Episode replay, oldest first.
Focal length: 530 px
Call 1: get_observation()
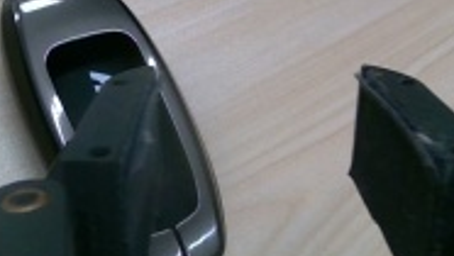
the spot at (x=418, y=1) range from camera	23 centimeters
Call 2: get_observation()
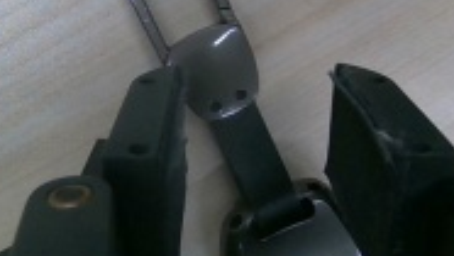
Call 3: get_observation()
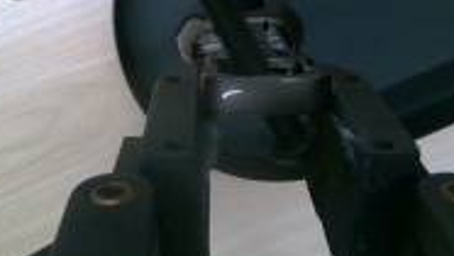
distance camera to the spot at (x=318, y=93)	10 centimeters
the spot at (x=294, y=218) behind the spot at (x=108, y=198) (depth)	22 centimeters
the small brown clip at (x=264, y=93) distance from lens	10 centimeters
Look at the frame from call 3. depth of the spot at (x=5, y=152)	27 centimeters
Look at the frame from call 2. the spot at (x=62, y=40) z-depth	12 centimeters
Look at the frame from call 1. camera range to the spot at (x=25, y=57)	13 centimeters
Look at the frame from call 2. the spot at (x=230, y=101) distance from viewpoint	13 centimeters
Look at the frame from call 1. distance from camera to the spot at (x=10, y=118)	14 centimeters
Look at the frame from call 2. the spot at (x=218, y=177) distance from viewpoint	14 centimeters
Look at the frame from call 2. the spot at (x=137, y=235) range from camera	7 centimeters
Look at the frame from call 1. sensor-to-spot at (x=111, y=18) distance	14 centimeters
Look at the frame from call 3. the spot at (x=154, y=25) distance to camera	25 centimeters
